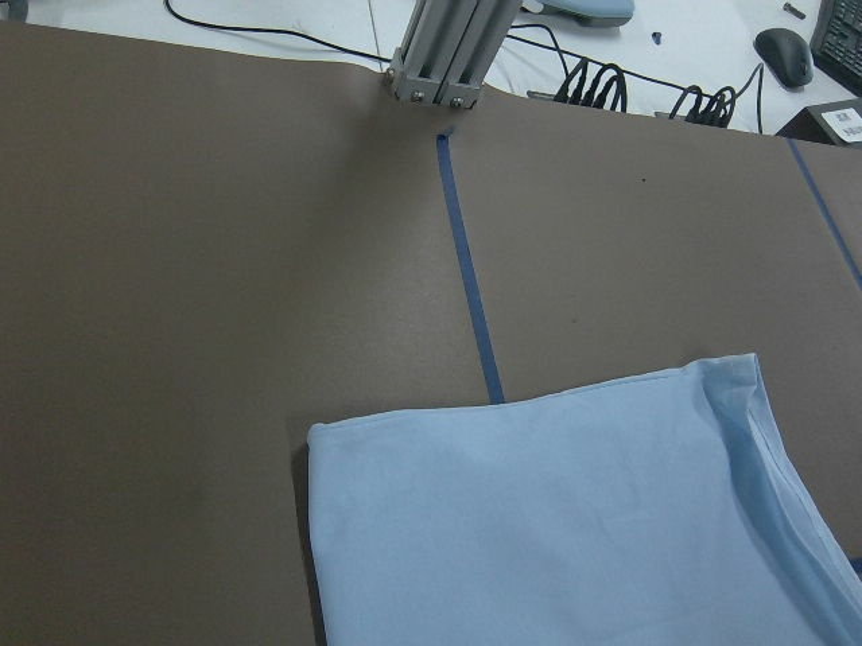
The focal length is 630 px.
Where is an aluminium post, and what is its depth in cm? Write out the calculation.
Position in the image: (445, 53)
Edges: (406, 27), (491, 63)
Size in the image = √((491 − 406)² + (63 − 27)²) = 92 px
Real size ≈ 6.6 cm
Depth = focal length × real size ÷ size in the image = 630 × 6.6 ÷ 92 = 45.2 cm
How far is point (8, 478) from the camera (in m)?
0.284
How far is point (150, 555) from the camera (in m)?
0.288
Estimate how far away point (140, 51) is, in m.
0.421
